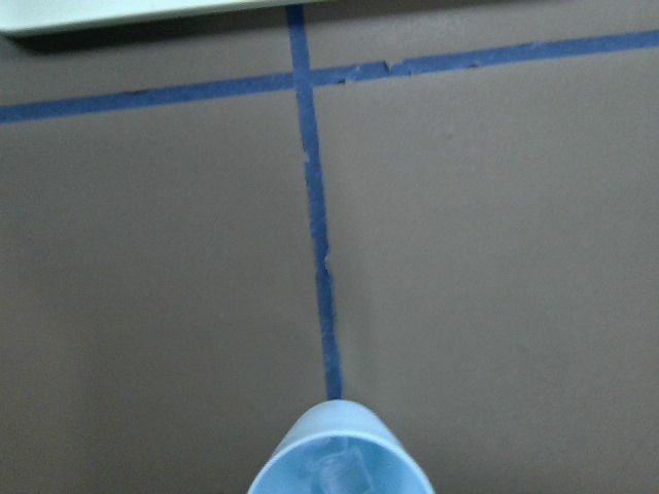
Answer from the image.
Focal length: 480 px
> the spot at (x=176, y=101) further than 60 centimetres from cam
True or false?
false
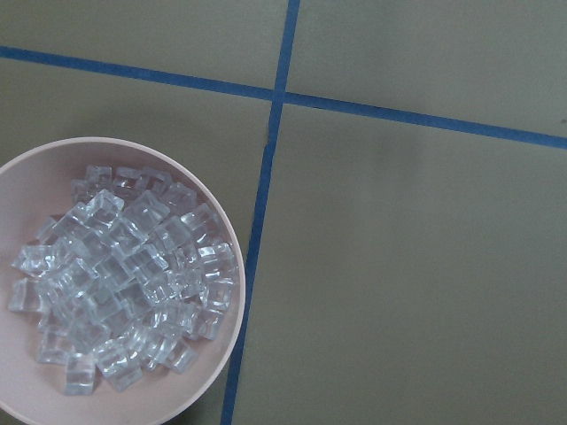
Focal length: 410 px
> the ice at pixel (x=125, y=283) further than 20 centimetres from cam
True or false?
true
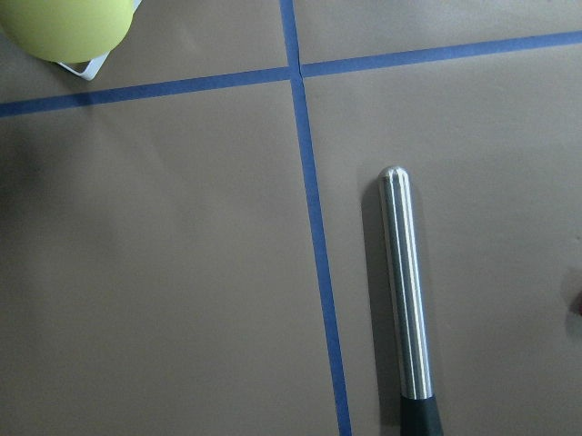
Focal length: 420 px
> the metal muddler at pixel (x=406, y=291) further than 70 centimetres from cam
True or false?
false
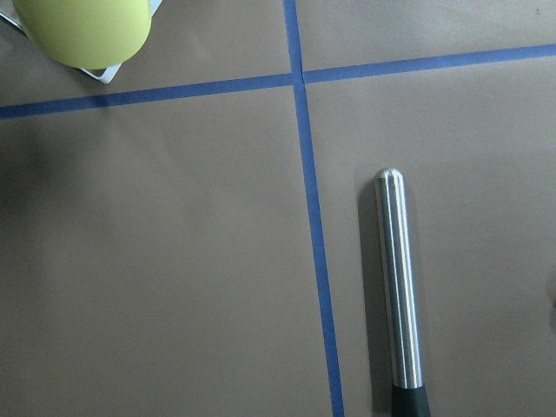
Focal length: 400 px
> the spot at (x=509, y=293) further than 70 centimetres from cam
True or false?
false
